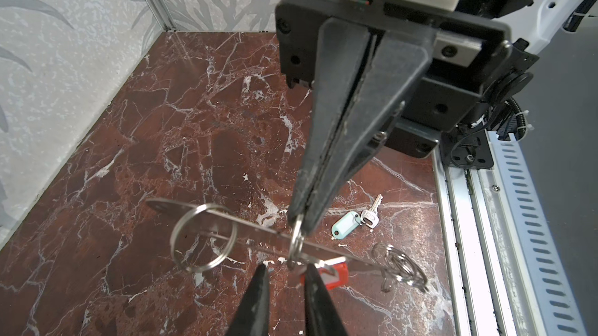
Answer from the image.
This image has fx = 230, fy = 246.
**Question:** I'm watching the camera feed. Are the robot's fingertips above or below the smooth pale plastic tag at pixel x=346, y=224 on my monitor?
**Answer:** Below

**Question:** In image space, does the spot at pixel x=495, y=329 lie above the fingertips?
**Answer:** No

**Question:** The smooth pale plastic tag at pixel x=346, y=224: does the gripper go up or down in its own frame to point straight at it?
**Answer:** down

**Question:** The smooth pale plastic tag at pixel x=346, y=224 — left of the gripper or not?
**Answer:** No

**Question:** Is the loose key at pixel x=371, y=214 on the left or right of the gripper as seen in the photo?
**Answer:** right

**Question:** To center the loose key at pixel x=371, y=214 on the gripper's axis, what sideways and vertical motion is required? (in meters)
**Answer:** right: 0.133; down: 0.155

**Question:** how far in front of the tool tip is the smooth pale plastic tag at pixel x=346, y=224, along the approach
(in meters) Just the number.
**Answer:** 0.196

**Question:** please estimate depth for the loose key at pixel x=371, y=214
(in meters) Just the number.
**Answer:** 0.349

